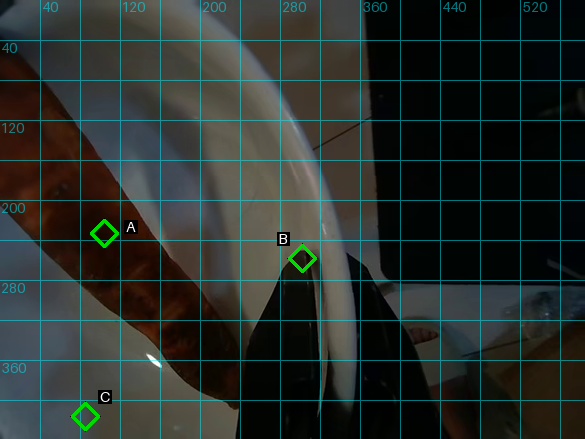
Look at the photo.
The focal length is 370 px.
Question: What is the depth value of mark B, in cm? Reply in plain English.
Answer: Close to 8.1 cm.

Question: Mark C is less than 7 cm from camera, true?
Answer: no

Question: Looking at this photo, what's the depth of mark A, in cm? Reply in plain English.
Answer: The camera is 9.3 cm from mark A.

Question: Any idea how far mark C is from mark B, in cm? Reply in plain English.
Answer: Best guess: 11.8 cm.

